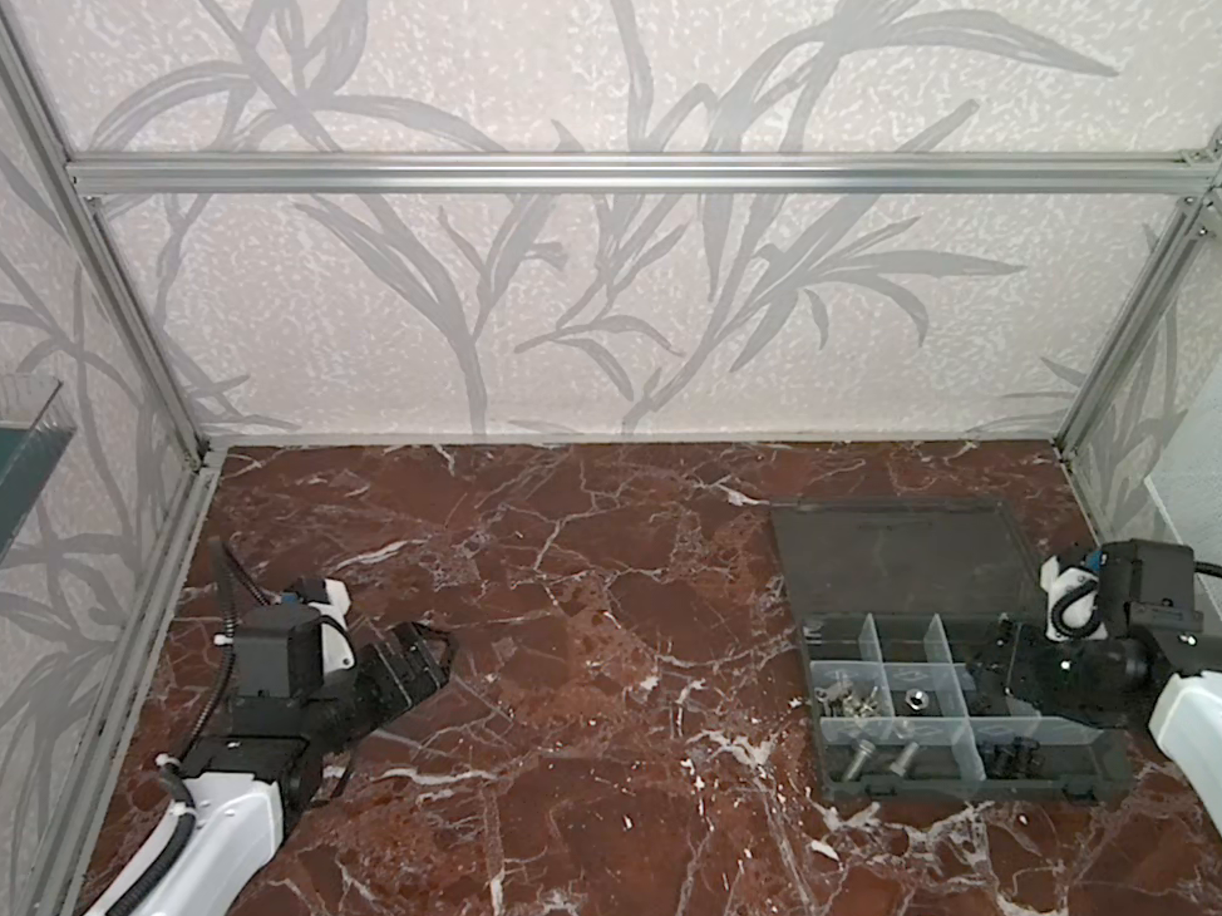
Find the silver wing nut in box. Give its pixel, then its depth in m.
(838, 698), 0.962 m
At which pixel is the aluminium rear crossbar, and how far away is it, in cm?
(1202, 172), 95.7 cm
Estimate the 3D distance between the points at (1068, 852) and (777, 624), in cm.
35.9
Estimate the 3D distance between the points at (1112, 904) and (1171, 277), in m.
0.68
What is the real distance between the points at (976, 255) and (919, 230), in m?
0.08
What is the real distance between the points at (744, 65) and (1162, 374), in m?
0.62
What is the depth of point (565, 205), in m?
1.02
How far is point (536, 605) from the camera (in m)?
1.08
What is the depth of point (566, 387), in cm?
122.1
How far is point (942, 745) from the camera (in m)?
0.95
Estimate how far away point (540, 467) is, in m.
1.21
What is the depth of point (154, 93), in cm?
91.8
